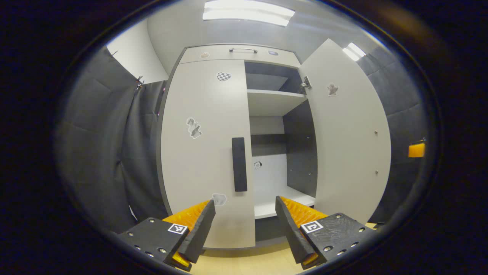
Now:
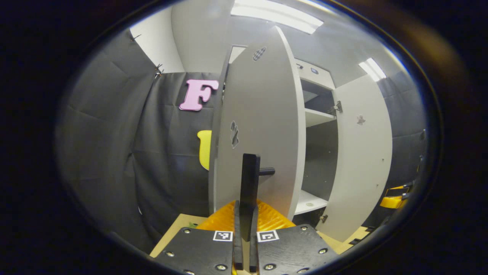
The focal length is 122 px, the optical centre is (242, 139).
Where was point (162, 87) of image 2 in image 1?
[143, 97]
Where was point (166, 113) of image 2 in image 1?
[147, 121]
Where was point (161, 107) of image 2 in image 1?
[145, 117]
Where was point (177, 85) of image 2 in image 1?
[155, 94]
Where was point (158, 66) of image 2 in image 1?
[138, 78]
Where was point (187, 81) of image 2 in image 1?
[163, 88]
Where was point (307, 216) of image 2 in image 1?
hidden
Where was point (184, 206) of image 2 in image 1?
hidden
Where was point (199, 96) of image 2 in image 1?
hidden
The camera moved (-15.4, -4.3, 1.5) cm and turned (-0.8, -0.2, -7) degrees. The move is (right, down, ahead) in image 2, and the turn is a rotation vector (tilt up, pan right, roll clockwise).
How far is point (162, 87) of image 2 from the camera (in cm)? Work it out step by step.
Match in image 1: (143, 97)
Lens distortion: too large to triangulate
Depth ≈ 73.2 cm
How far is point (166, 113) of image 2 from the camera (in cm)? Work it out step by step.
Match in image 1: (147, 121)
Lens distortion: too large to triangulate
Depth ≈ 73.8 cm
